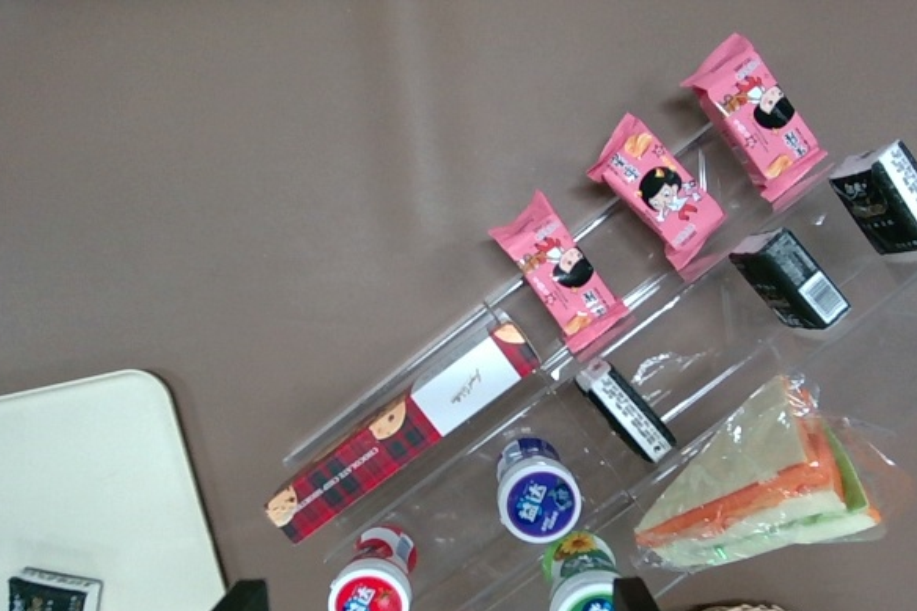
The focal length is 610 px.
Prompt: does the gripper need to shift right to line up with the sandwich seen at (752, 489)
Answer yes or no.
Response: Yes

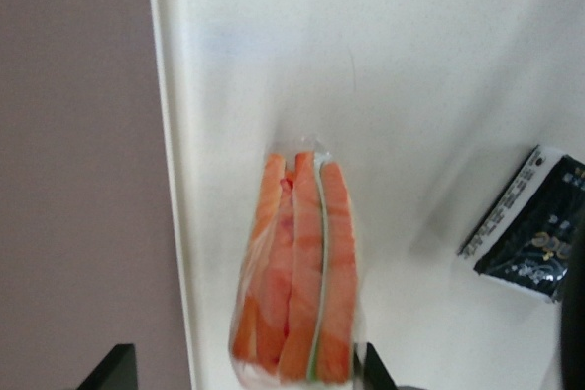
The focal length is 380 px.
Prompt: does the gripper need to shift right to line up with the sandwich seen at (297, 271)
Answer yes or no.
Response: Yes

